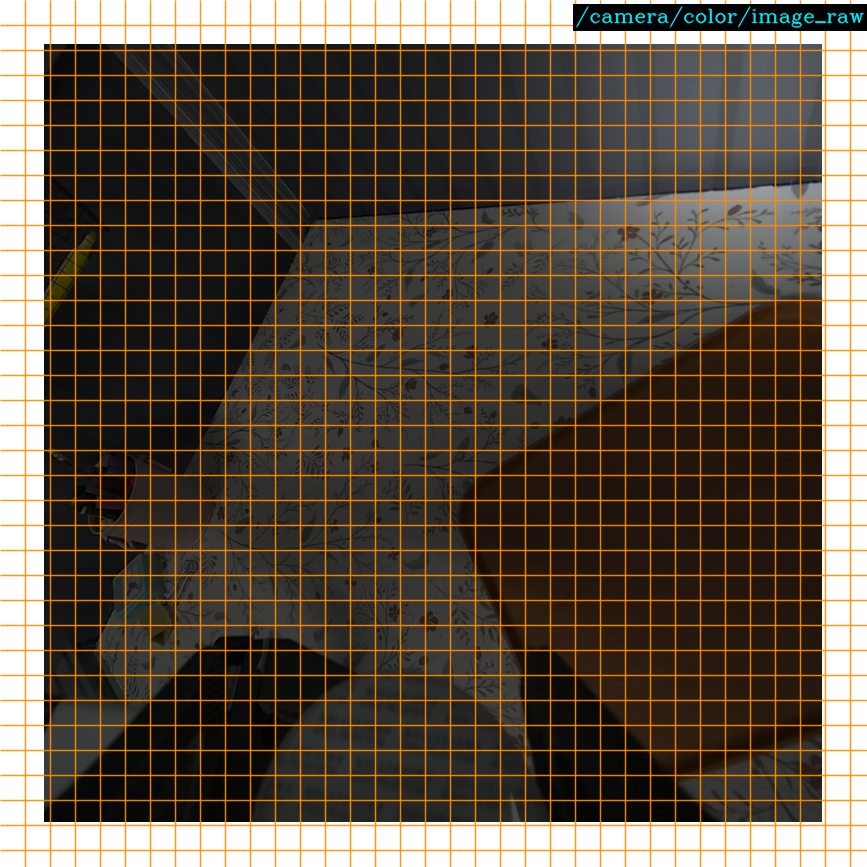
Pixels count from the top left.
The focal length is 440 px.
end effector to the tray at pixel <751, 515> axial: 0.173 metres
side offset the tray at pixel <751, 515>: 0.245 metres right
